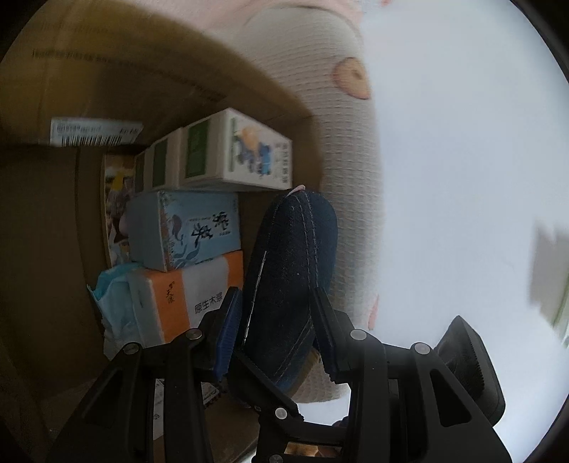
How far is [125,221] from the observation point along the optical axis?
0.603 feet

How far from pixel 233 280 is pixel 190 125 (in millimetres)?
157

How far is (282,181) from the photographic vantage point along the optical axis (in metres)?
0.190

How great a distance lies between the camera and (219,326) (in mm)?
85

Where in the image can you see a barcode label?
(96, 131)

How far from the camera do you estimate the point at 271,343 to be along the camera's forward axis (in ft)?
0.419

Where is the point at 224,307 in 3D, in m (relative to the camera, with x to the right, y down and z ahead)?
(-0.027, 0.033, 0.098)

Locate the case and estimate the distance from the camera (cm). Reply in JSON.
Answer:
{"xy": [290, 274], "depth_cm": 12.7}

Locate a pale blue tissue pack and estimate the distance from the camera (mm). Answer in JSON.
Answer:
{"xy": [184, 231], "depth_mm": 169}

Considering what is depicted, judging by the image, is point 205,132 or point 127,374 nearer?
point 127,374

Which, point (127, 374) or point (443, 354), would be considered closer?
point (127, 374)

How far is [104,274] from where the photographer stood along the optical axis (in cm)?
15.0

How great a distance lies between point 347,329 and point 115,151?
0.239 metres

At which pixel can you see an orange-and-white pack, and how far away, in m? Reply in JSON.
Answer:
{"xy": [184, 292], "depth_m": 0.171}

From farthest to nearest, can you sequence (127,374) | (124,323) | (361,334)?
(124,323) → (361,334) → (127,374)

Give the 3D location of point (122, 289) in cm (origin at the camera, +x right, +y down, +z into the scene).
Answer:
(-14.5, 4.6, 15.7)

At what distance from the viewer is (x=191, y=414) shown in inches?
1.64

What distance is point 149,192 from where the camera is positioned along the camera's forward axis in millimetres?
156

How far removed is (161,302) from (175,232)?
0.059 meters

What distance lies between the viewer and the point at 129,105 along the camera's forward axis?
0.328 feet

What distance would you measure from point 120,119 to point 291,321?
18.7cm
